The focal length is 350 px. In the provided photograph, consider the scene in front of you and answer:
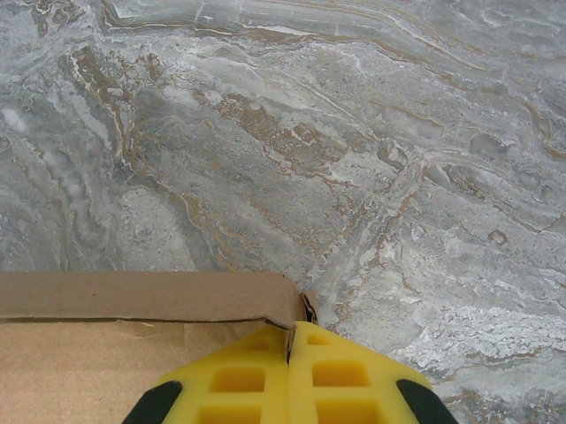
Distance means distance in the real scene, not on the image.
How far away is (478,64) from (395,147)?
4.45 inches

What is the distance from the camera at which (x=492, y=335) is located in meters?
0.253

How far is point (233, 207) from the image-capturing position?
0.943 ft

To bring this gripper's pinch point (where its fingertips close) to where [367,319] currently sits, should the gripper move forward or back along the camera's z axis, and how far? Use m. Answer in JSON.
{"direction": "forward", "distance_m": 0.168}

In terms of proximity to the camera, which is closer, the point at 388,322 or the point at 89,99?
the point at 388,322

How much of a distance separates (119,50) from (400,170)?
286 millimetres

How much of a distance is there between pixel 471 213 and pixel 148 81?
1.008 feet

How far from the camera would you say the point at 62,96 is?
322 mm

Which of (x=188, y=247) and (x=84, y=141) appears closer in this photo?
(x=188, y=247)

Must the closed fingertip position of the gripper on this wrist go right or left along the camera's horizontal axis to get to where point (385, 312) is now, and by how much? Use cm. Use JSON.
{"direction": "right", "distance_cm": 7.6}

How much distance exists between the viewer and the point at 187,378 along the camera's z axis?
2.58 inches

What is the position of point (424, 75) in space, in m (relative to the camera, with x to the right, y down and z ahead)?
(0.126, -0.123, 0.308)

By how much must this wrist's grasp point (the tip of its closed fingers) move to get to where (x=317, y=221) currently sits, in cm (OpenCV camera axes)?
(2.6, -2.8, 18.8)

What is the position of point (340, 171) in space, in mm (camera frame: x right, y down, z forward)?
(47, -34, 290)

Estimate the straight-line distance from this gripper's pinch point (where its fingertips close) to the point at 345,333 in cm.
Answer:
18.1

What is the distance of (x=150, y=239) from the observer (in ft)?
0.933

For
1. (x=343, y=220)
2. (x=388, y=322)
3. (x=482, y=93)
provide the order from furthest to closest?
(x=482, y=93), (x=343, y=220), (x=388, y=322)

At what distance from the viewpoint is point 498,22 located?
317 mm

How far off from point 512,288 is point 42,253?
377 millimetres

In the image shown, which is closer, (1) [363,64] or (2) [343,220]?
(2) [343,220]

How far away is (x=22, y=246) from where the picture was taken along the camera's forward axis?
0.288 m

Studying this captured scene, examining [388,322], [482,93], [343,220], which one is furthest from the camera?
[482,93]

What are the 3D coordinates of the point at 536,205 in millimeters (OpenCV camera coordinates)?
(203, -6, 275)

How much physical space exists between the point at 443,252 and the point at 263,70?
22.2 centimetres

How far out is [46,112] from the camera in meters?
0.318

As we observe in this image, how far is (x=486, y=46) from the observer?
31.2 cm

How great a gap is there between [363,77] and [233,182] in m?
0.151
